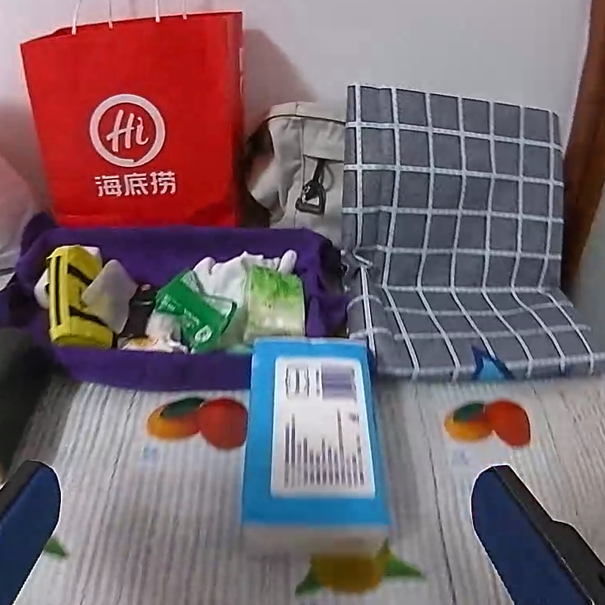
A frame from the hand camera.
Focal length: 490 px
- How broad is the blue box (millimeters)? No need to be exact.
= 89
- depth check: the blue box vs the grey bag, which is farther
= grey bag
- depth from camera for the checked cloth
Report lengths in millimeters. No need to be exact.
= 474
